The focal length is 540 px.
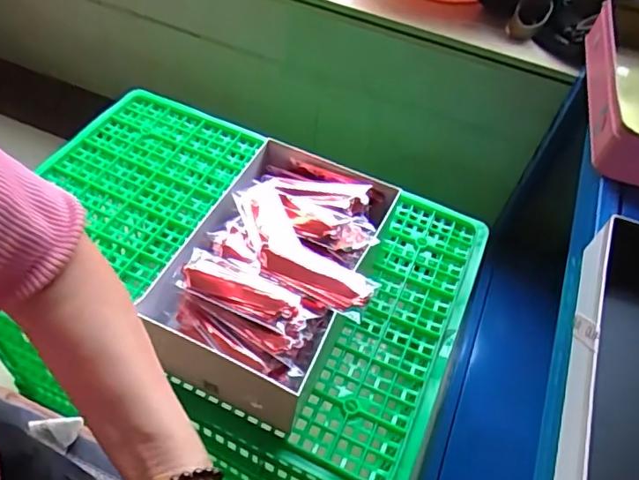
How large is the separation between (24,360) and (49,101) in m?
1.037

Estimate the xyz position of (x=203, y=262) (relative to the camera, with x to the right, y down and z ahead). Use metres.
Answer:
(-0.135, 0.026, 0.621)

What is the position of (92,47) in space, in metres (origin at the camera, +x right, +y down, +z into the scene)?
(-0.597, -0.505, 1.398)

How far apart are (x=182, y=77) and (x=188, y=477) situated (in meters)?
1.152

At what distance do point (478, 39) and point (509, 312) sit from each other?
53.7 cm

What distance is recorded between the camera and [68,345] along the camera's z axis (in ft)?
1.078

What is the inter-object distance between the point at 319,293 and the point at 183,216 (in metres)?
0.298

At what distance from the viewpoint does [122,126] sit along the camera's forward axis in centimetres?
90.4

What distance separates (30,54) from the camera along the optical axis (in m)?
1.567

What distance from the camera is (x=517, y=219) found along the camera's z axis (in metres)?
1.130

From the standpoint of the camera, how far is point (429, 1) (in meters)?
1.102

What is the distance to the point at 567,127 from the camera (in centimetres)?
94.4

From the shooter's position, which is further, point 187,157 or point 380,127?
point 380,127

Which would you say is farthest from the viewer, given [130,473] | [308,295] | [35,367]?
[35,367]

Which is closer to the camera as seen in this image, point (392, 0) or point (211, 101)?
point (392, 0)

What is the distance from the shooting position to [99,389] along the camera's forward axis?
32.1cm

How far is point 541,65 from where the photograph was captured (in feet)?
3.130

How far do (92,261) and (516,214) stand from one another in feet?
3.135

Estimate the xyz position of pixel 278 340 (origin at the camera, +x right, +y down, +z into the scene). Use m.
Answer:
(-0.044, 0.108, 0.582)

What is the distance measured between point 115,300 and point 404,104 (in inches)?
39.30

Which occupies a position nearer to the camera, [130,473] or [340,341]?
[130,473]

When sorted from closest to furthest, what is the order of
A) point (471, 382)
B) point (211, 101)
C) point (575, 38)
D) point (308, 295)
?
point (308, 295)
point (575, 38)
point (471, 382)
point (211, 101)

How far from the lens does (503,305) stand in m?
1.123
